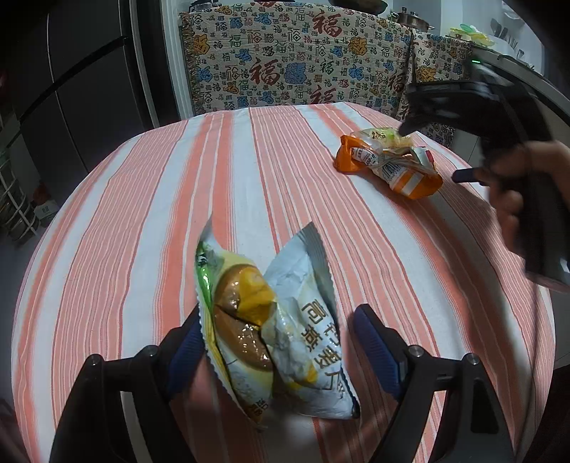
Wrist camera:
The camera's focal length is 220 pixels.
The segment joining the crumpled white-and-yellow snack wrapper seen at (271, 321) and the striped tablecloth seen at (150, 199) has a length of 18.5 centimetres.
The segment joining the spot at pixel (214, 319) and the spot at pixel (243, 415) has a length of 5.7 centimetres.
The segment joining the spot at pixel (307, 313) and the spot at pixel (422, 321) has a length of 9.0 centimetres.
The segment joining the spot at pixel (285, 336) and the spot at pixel (150, 351) has a length of 5.3 centimetres.
The striped tablecloth seen at (150, 199) is at a depth of 18.9 centimetres.
As far as I can tell, the crumpled white-and-yellow snack wrapper seen at (271, 321) is 7.9 centimetres from the camera.
Measured from the camera, the spot at pixel (307, 313) is 8.0 centimetres away.
From the lens, the spot at pixel (206, 256) is about 9.4 centimetres away.
